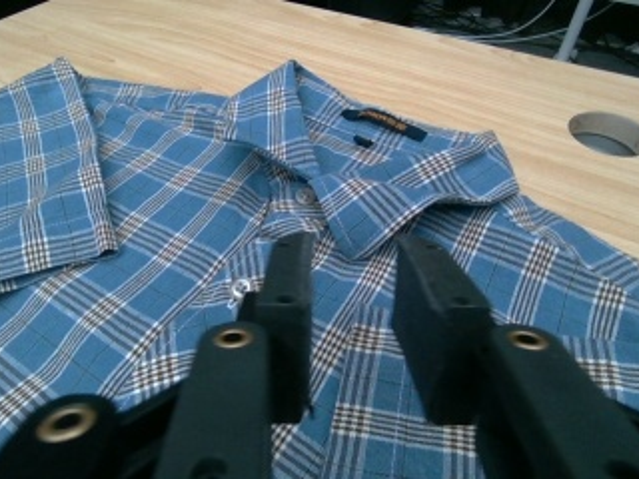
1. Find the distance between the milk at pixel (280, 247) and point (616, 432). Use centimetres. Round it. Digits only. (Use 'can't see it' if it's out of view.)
can't see it
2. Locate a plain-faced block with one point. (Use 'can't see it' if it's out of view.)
can't see it
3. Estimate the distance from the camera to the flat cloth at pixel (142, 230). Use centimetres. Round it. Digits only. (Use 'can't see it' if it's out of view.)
23
